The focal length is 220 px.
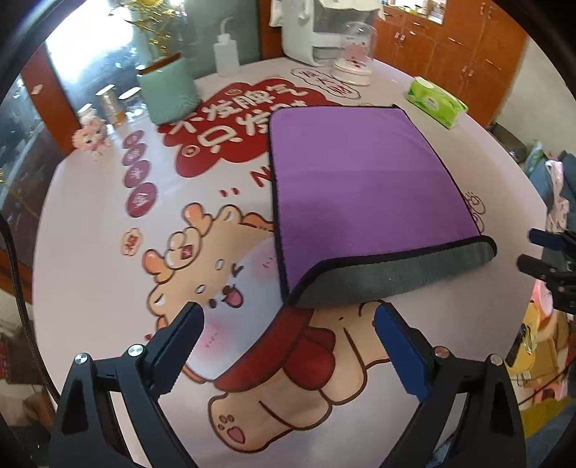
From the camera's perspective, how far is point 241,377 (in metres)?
0.172

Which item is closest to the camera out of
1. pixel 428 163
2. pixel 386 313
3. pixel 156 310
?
pixel 386 313

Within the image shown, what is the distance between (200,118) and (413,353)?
45.5 cm

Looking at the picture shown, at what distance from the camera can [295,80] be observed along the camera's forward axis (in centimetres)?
42.8

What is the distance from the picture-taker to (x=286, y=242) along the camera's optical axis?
8.95 inches

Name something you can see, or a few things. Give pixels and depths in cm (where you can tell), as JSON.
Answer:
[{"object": "teal canister", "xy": [169, 90], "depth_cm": 28.8}, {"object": "purple towel", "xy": [364, 187], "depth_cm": 26.1}, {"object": "squeeze bottle", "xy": [227, 54]}]

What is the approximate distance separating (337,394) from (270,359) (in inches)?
2.80

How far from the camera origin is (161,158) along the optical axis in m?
0.302

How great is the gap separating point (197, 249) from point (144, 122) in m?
0.385

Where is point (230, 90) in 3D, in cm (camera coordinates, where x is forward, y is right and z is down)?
(40.6, -12.6, -34.8)

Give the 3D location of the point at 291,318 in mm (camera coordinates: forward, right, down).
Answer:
(198, 4, 69)

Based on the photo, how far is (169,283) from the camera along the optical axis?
212 mm

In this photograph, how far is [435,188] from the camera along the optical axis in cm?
26.7

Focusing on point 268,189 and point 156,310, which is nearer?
point 156,310

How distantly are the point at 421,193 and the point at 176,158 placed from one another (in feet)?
1.203

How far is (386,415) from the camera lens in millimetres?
150

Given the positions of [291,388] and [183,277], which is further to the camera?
[183,277]

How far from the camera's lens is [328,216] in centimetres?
24.2
